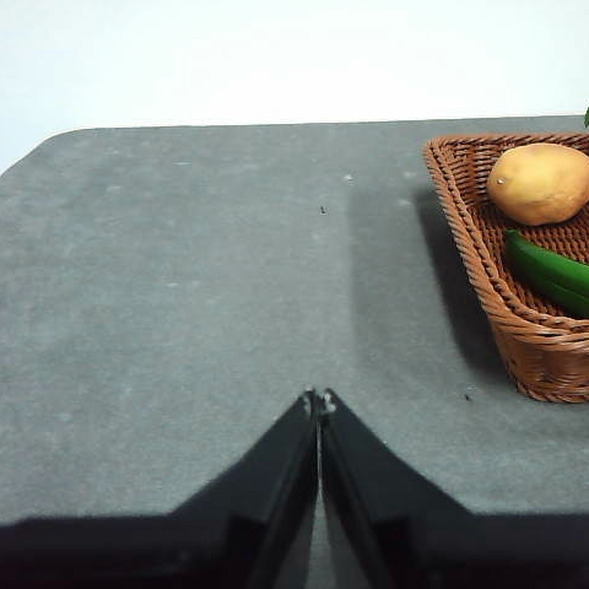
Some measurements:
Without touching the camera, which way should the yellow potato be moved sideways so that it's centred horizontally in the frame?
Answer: Left.
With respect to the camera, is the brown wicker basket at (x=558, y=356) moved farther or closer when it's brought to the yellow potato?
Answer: Farther.
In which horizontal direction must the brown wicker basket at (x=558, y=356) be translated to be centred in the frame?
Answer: Left.
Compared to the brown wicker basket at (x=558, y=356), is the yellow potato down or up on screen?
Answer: Up.
